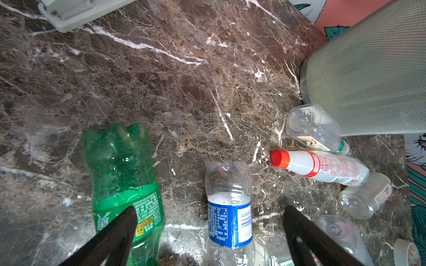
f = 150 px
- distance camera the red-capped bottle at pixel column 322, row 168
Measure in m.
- 0.27 m
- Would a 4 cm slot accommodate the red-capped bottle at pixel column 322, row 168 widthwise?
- no
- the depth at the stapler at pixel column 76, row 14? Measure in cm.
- 18 cm
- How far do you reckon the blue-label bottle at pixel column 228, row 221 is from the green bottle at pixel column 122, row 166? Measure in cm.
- 13 cm
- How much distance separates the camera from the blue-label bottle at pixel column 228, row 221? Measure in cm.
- 17 cm
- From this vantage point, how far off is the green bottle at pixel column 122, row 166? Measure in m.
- 0.14 m
